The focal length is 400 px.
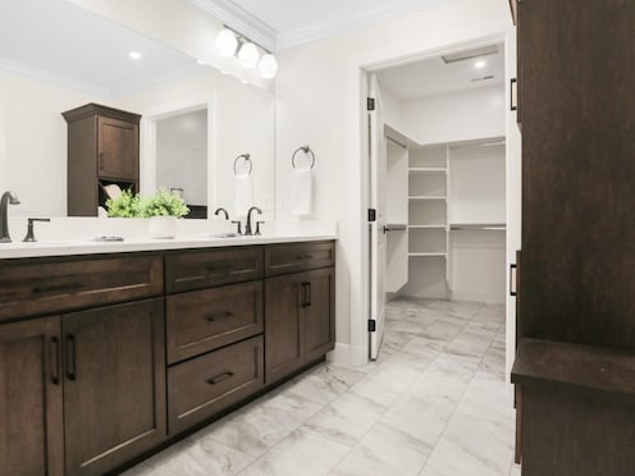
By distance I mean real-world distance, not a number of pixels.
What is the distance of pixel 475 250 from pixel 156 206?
4221mm

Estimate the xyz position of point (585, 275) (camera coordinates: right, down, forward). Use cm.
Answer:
(78, 11, 126)

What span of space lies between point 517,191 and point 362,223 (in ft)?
3.22

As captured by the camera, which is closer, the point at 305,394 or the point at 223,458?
the point at 223,458

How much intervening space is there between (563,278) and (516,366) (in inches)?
15.5

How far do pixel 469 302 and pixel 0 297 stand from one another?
501 centimetres

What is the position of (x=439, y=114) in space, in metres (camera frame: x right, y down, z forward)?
(1.48, -1.52, 5.02)

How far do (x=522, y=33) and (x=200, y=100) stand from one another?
1918 mm

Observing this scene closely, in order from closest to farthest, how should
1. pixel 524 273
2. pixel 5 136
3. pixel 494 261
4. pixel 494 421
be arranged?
pixel 524 273 < pixel 5 136 < pixel 494 421 < pixel 494 261

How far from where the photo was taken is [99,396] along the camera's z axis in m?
1.38

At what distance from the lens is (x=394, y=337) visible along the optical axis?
3666mm

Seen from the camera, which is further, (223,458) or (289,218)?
(289,218)

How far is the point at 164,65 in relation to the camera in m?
2.31

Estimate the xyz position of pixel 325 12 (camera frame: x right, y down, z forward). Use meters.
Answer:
(0.05, -1.56, 2.75)

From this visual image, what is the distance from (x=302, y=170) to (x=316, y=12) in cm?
109

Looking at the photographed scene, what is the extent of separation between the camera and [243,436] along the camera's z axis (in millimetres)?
1866

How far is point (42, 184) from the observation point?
5.83 ft

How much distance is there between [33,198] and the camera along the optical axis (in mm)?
1735

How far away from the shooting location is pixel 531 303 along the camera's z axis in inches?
52.5

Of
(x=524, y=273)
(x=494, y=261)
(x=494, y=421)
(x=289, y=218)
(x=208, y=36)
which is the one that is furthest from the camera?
(x=494, y=261)

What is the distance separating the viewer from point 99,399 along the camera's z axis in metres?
1.38

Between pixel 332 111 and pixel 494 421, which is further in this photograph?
pixel 332 111

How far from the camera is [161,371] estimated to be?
5.30 ft
